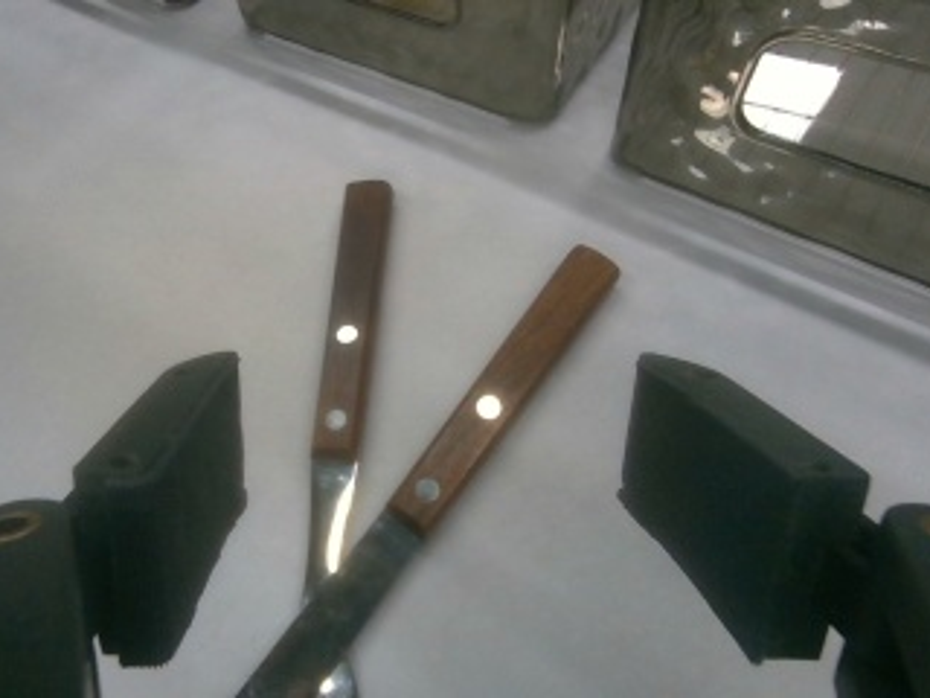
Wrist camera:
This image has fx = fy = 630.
Quick check: width of the knife handle @ [571, 295]? Give it in centimeters.
Answer: 1.4cm.
Compute the depth of the knife handle @ [571, 295] in camera coordinates. Give it in centimeters.
Answer: 18.2cm.
